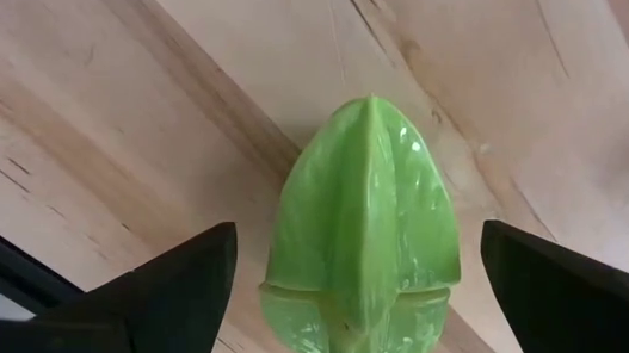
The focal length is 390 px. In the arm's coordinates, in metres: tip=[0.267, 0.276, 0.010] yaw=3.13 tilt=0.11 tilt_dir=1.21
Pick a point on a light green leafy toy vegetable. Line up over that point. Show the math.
Light green leafy toy vegetable: pixel (363, 270)
Spot straight below the gripper: (365, 236)
Error right in the picture ≈ -0.002 m
Error up in the picture ≈ 0.008 m, ignoring height (the point only appears below the landing spot because of the viewpoint)
Picture right, in the arm's axes = (cos(yaw), sin(yaw)) = (cos(3.13), sin(3.13)) = (-1.000, 0.012)
Picture up, in the arm's axes = (-sin(yaw), cos(yaw)) = (-0.012, -1.000)
Move = error right * picture right + error up * picture up = -0.002 * (-1.000, 0.012) + 0.008 * (-0.012, -1.000) = (0.002, -0.008) m
Target = tip + move = (0.267, 0.276) + (0.002, -0.008) = (0.269, 0.268) m
Length of the move = sqrt(0.002^2 + (-0.008)^2) = 0.008 m
Already lined up (within 0.02 m)? 0.008 < 0.02, so yes
